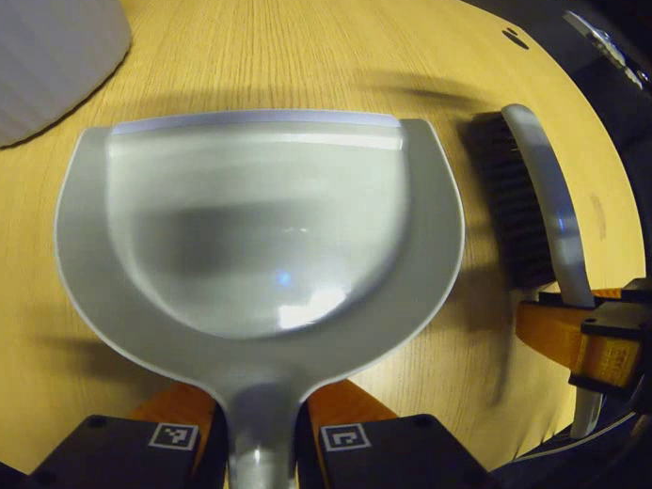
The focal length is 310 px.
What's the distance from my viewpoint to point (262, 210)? approx. 6 inches
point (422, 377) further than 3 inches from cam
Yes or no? yes
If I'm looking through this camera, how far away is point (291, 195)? approx. 6 inches
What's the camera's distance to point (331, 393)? approx. 4 inches
